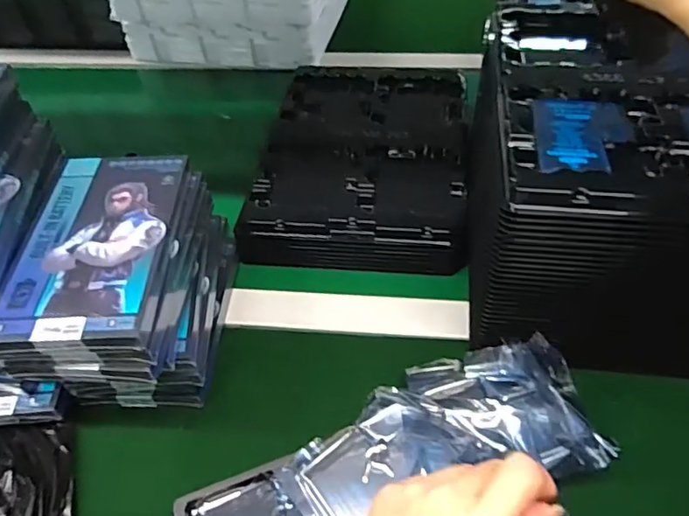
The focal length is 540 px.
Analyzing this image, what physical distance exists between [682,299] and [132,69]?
0.794 meters

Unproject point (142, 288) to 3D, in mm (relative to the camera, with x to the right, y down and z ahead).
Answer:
(-125, 19, 341)

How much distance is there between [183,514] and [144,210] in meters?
0.210

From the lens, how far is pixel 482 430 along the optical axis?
14.58 inches

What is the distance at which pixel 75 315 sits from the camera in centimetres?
33.1

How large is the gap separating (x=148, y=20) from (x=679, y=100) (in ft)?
2.249

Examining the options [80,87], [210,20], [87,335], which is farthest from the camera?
[80,87]

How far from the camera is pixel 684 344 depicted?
1.382 ft

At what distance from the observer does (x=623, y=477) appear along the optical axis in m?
0.380

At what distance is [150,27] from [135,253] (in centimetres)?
55.3

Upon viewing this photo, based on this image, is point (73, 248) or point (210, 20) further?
point (210, 20)

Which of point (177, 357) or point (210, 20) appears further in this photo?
point (210, 20)

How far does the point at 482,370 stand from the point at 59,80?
750 mm

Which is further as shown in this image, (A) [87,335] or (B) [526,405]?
(B) [526,405]

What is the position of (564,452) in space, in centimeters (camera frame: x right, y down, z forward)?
(14.3, 12.7, 35.0)

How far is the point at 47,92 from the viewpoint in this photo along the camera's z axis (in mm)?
822

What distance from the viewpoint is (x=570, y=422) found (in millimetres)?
370

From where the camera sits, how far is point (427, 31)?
1047 millimetres

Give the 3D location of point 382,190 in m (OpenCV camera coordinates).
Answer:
(0.037, -0.067, 0.536)

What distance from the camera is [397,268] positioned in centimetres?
51.7

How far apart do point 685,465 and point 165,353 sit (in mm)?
370

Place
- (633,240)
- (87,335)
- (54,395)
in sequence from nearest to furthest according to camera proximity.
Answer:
(87,335) → (633,240) → (54,395)

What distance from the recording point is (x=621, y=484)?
376mm
